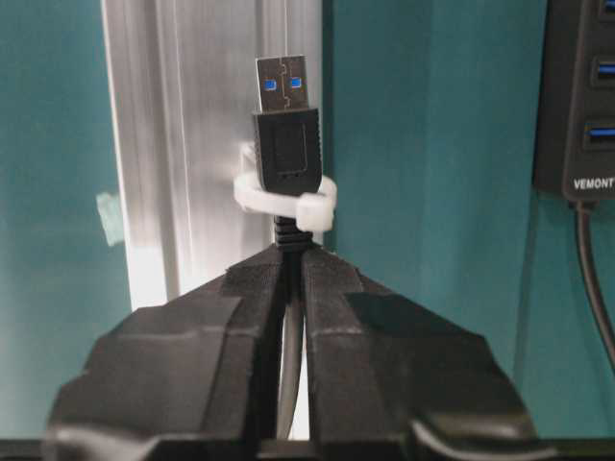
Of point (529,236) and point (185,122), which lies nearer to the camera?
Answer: Point (185,122) is in front.
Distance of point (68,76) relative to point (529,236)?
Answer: Looks like 170mm.
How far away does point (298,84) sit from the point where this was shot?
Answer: Roughly 148mm.
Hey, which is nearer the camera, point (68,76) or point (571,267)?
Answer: Pretty sure it's point (68,76).
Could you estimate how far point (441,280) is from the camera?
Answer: Depth: 232mm.
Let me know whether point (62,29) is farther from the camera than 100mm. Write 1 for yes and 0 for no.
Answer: 1
